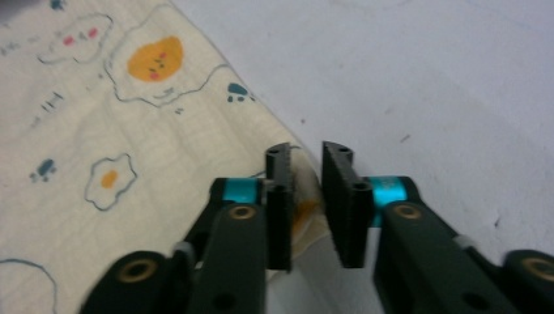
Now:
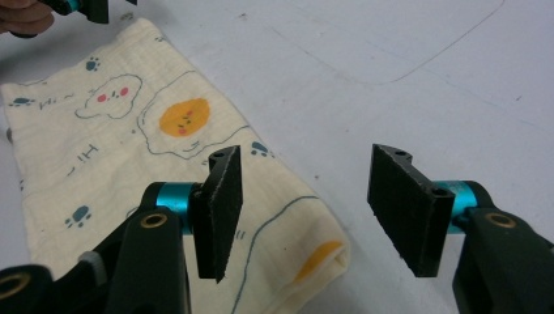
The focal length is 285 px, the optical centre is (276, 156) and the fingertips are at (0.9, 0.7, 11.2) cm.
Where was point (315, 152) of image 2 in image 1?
[302, 93]
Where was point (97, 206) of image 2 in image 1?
[62, 158]
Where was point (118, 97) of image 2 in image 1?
[85, 39]
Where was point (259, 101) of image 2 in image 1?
[241, 36]
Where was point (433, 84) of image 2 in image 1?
[449, 5]
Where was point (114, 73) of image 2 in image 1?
[82, 13]
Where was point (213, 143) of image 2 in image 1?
[189, 91]
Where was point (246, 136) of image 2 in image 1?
[222, 78]
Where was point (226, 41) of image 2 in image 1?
out of view
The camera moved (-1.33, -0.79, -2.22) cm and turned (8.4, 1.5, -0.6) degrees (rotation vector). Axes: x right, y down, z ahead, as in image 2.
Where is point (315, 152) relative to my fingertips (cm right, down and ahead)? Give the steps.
Same point in image 1: (302, 93)
Lens distortion: small
Without the rotation = (302, 93) rotated by (-8.4, -1.5, 0.6) degrees = (294, 136)
Disparity in x = 294 - 315 = -21 px
Pixels from centre = 294 - 276 = 18 px
Depth = (focal length × move right - pixels from centre × move ahead) / disparity = (285 × (-1.33) - 18 × (-2.22)) / (-21) = (-379.05 - (-39.96)) / (-21) = -339.09 / (-21) = 16.1 cm
Right of the camera = (x - centre x) × depth / focal length = (315 - 276) × 16.1 / 285 = 2.2 cm
Down from the camera = (y - centre y) × depth / focal length = (152 - 156) × 16.1 / 285 = -0.2 cm
From the fingertips = (right, down, depth) - fingertips = (2.2, -0.2, 16.1) - (0.9, 0.7, 11.2) = (1.3, -0.9, 4.9) cm
Between the fingers? no
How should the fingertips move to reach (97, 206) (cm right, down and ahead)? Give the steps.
Same point in image 1: (62, 158)
Lens distortion: small
Without the rotation = (62, 158) rotated by (-8.4, -1.5, 0.6) degrees = (47, 198)
Disparity in x = 47 - 97 = -50 px
Pixels from centre = 47 - 276 = -229 px
Depth = (focal length × move right - pixels from centre × move ahead) / disparity = (285 × (-1.33) - (-229) × (-2.22)) / (-50) = (-379.05 - 508.38) / (-50) = -887.43 / (-50) = 17.7 cm
Right of the camera = (x - centre x) × depth / focal length = (97 - 276) × 17.7 / 285 = -11.1 cm
Down from the camera = (y - centre y) × depth / focal length = (206 - 156) × 17.7 / 285 = 3.1 cm
From the fingertips = (right, down, depth) - fingertips = (-11.1, 3.1, 17.7) - (0.9, 0.7, 11.2) = (-12.0, 2.4, 6.5) cm
Between the fingers? no
